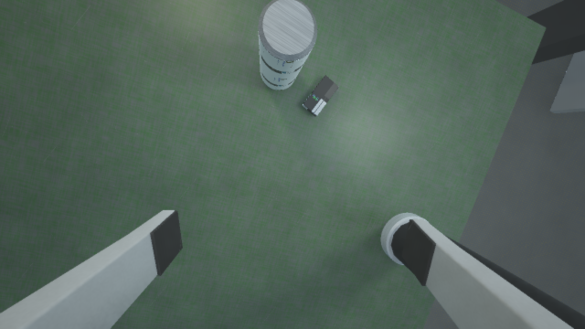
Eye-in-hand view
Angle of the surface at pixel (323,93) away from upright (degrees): 90°
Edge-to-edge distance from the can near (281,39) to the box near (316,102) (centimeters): 3.1cm
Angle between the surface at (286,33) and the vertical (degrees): 90°
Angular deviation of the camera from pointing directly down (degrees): 11°
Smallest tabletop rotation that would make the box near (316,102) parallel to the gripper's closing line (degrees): 54°
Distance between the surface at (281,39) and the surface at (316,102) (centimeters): 14.0cm
